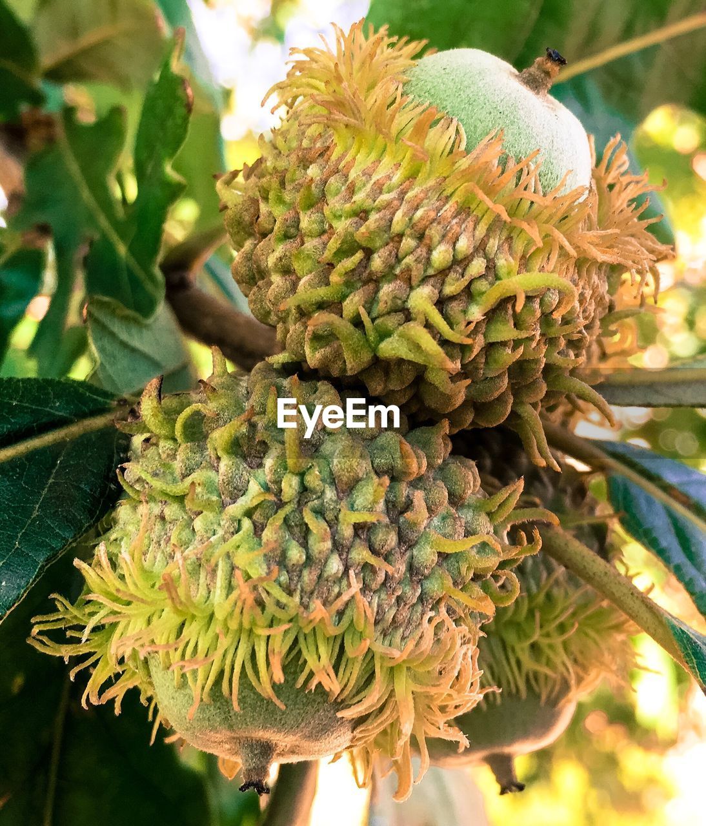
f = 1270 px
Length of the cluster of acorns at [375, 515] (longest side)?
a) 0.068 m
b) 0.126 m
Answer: a) 0.068 m
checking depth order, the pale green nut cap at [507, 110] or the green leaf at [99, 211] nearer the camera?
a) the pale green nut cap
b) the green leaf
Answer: a) the pale green nut cap
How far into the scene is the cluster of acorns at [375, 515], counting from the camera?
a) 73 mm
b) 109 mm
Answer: b) 109 mm
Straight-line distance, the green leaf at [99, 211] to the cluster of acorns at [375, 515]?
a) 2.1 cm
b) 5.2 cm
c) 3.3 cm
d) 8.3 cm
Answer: d) 8.3 cm
